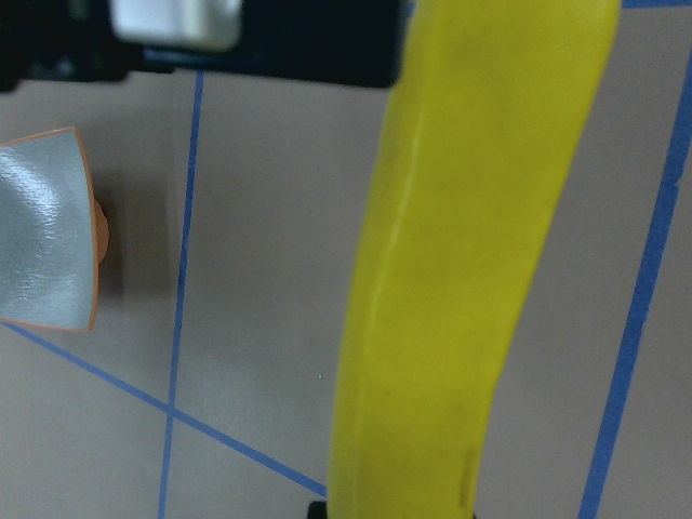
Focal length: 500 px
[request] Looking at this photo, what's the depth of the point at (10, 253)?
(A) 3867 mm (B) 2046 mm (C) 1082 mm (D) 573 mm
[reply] D
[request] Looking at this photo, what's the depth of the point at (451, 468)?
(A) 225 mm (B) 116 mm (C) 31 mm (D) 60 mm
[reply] B
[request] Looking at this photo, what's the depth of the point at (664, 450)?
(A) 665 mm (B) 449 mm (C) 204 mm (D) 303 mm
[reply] D
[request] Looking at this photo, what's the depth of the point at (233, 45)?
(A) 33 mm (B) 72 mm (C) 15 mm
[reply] B
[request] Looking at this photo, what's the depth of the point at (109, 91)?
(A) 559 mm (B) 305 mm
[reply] A
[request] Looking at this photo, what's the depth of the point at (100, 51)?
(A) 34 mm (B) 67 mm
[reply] B
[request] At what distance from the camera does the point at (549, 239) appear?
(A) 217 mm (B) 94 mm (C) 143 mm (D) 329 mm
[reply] D
